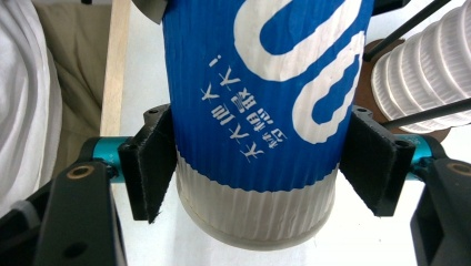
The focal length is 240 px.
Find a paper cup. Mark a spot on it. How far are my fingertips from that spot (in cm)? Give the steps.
Where the fingertips would meet: at (254, 146), depth ≈ 11.2 cm
Paper cup: at (263, 55), depth ≈ 6.2 cm
Ahead = object depth - fingertip depth = 6.2 - 11.2 = -5.0 cm
Right of the fingertips ≈ -0.2 cm
Down from the fingertips ≈ -2.6 cm
Distance = √(ahead² + right² + down²) = √((-5.0)² + (-0.2)² + (-2.6)²) = 5.6 cm
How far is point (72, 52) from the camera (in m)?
0.261
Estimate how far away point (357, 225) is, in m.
0.189
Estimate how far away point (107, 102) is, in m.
0.176
